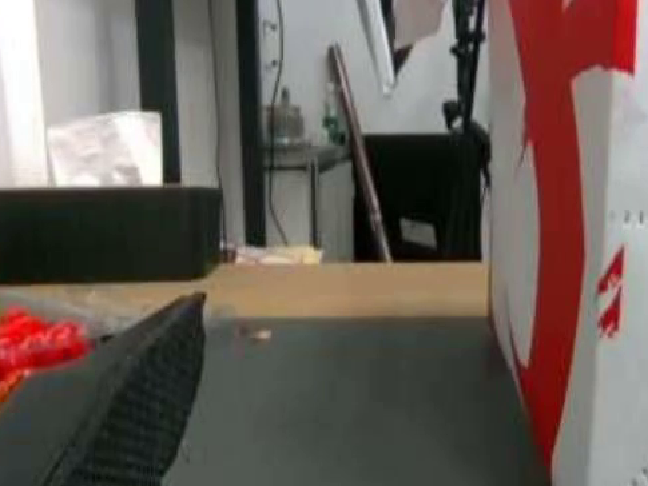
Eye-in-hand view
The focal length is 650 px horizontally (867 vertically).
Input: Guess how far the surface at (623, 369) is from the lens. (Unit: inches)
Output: 7.5 inches
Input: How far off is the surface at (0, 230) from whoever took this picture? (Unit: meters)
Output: 0.747 meters
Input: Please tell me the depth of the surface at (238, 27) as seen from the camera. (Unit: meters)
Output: 1.377 meters
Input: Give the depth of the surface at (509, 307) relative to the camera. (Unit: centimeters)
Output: 32.8 centimeters
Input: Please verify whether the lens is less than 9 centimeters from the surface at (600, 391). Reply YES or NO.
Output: NO
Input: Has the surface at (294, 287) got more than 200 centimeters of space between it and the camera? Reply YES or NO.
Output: NO
